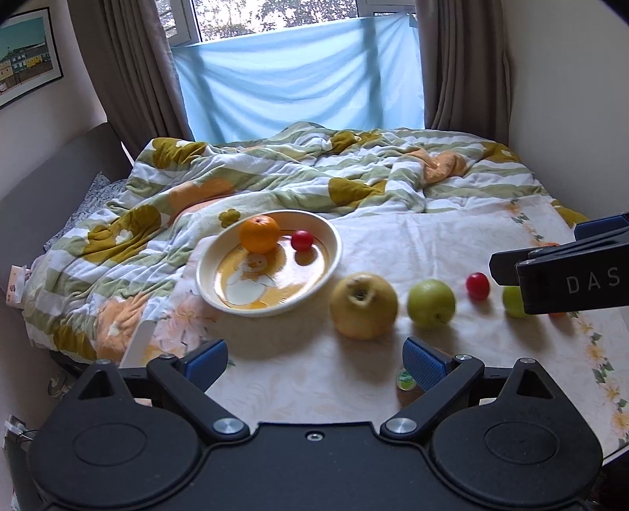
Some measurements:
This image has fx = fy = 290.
- For a person standing opposite the camera and facing it, which side of the orange located at 258,231 is the red fruit located at 477,284 on from their point of view, right or left?
A: right
B: left
- B
- To make space for a caption beside the red fruit located at 477,284, away from the orange located at 258,231, should the image be padded on the right or left edge?
A: right
B: left
- A
